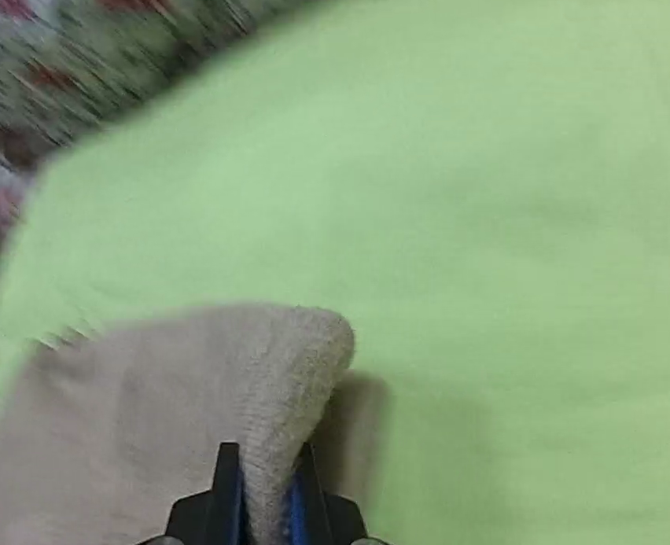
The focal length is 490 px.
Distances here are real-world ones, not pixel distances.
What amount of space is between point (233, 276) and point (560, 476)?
15.9 cm

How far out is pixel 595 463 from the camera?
0.109m

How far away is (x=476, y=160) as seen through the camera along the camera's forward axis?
0.592ft

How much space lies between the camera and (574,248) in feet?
0.471

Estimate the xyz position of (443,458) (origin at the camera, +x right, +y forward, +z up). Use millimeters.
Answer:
(33, 132, -53)

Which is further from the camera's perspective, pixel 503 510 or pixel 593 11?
pixel 593 11

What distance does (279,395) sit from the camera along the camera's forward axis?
4.48 inches

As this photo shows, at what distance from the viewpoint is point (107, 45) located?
0.327m

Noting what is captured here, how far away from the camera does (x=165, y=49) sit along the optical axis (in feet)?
1.143

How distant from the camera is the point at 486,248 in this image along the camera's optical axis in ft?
0.527

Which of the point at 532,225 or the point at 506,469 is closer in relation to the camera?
the point at 506,469

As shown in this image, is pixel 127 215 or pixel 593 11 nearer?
pixel 593 11

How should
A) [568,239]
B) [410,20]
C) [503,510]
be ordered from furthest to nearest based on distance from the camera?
[410,20], [568,239], [503,510]

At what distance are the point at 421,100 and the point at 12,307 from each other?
38.0 centimetres

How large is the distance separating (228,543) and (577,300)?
0.392 feet

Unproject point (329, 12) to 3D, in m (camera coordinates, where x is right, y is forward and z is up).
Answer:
(0.002, 0.289, 0.174)

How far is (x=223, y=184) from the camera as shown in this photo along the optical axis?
0.262m

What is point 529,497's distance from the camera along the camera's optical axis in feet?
0.372

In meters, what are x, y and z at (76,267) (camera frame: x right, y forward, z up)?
(-0.191, 0.323, 0.007)

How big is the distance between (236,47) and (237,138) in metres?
0.111

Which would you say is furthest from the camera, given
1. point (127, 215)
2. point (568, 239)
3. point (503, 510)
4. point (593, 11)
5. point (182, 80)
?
point (182, 80)

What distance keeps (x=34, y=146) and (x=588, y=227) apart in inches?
21.56

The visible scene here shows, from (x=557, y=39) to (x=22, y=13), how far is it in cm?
38.2
